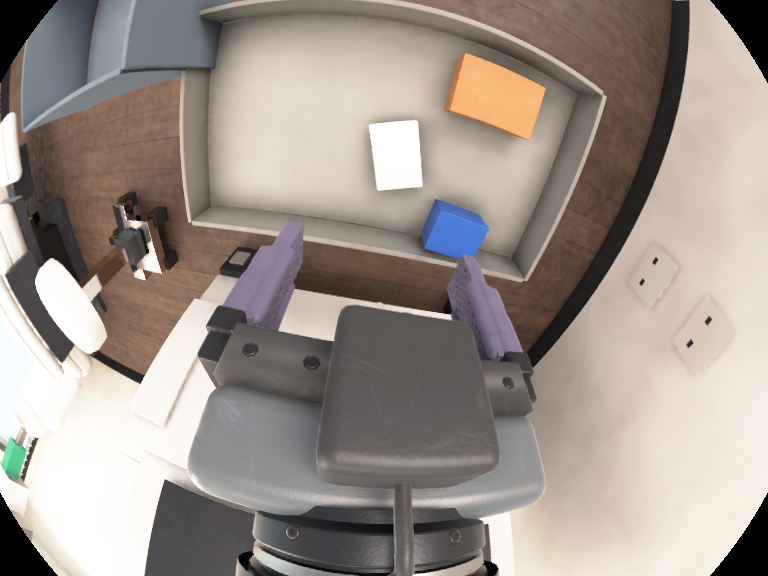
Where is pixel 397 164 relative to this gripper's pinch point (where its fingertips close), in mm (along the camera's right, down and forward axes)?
(19, -139, 153)

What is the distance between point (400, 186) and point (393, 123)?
0.085m

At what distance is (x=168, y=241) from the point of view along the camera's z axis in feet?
3.360

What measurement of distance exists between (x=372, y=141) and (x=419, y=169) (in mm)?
70

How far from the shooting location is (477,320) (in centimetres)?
11.5

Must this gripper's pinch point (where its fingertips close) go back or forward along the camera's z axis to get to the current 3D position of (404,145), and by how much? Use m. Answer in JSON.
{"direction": "forward", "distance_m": 0.137}

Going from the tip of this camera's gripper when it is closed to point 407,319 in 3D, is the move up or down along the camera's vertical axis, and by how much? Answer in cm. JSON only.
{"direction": "down", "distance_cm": 2.5}

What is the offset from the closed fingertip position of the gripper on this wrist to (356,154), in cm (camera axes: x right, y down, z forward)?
(-3.5, -16.1, 16.3)

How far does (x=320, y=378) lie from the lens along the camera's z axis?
64 millimetres

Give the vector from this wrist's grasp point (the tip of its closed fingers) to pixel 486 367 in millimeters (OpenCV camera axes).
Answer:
(35, 44, -79)

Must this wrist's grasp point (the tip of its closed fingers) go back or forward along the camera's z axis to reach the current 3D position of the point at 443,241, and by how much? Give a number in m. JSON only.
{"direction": "forward", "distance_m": 0.188}

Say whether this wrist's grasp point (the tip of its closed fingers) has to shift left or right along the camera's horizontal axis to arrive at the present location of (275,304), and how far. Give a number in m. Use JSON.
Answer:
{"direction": "left", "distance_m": 0.048}

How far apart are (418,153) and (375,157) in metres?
0.055

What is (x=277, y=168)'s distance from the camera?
1.080ft

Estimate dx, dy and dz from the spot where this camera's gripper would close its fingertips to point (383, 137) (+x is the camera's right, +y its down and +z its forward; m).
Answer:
(0.001, -0.167, 0.131)

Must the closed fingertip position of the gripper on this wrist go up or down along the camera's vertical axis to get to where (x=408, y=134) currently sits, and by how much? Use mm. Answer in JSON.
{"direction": "up", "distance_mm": 171}

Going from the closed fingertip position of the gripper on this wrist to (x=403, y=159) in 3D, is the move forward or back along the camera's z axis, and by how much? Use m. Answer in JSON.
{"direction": "forward", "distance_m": 0.148}

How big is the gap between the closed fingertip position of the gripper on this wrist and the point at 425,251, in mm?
217

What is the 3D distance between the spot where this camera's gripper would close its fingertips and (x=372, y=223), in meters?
0.241

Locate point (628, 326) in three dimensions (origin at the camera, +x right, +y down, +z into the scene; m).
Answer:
(1.043, 0.164, 0.765)
